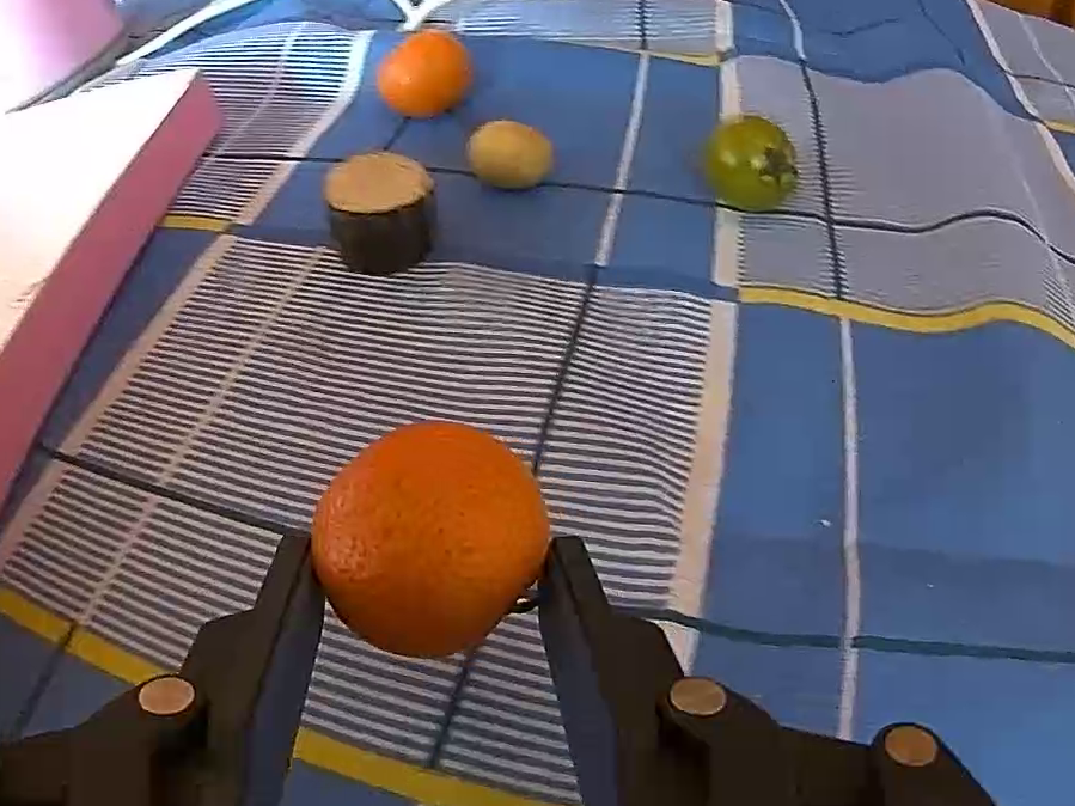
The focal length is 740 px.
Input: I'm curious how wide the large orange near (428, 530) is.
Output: Approximately 1.4 inches.
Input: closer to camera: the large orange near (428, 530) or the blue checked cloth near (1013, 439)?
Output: The large orange, it seems.
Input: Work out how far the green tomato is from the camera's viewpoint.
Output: It's about 8.7 inches away.
